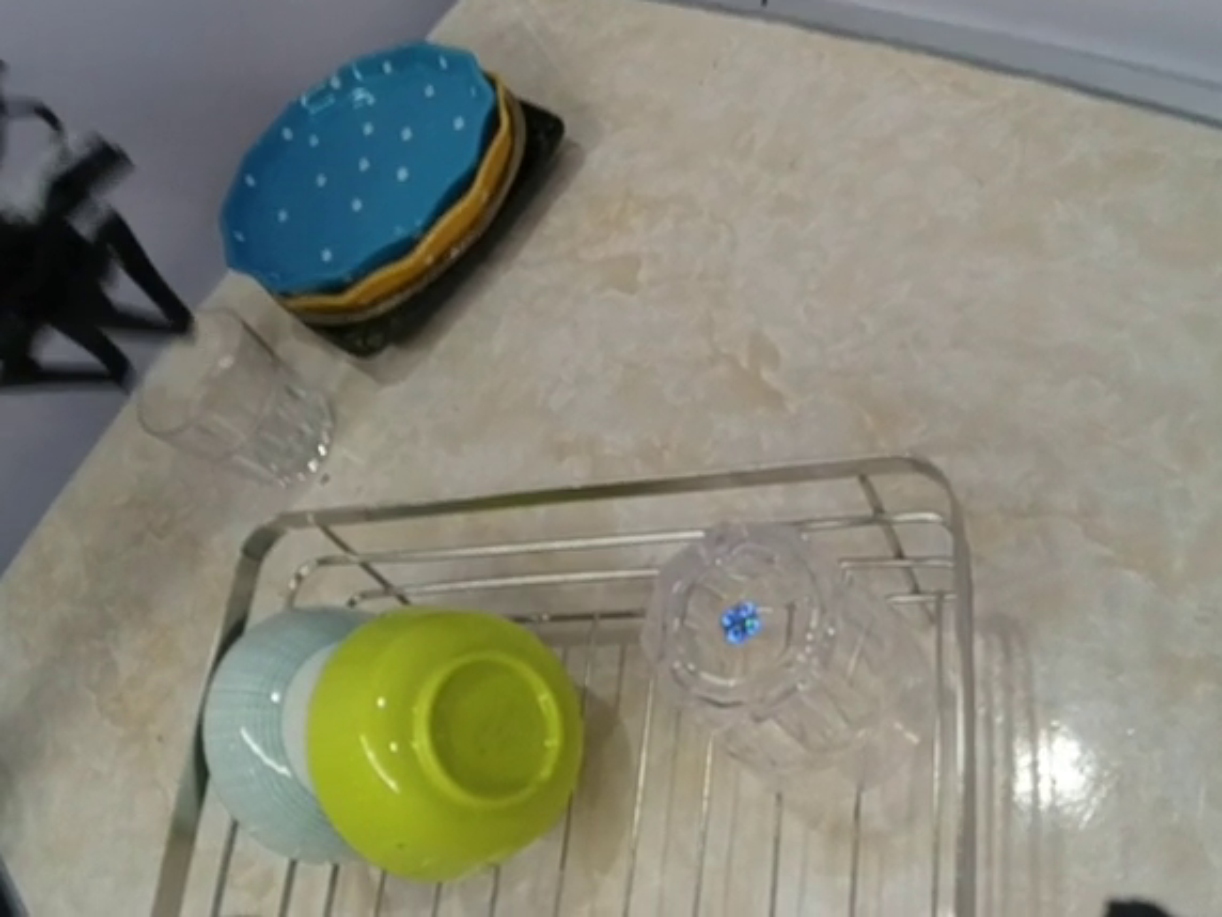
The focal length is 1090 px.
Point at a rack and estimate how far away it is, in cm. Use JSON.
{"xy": [667, 830], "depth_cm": 43.0}
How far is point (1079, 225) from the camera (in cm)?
48.7
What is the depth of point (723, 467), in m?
0.506
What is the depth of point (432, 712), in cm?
37.7
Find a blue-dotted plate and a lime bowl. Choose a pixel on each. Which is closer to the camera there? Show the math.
Blue-dotted plate: pixel (377, 148), depth: about 66.7 cm
Lime bowl: pixel (443, 747), depth: about 37.6 cm
Comparison: 37.6 < 66.7
Closer to the camera: lime bowl
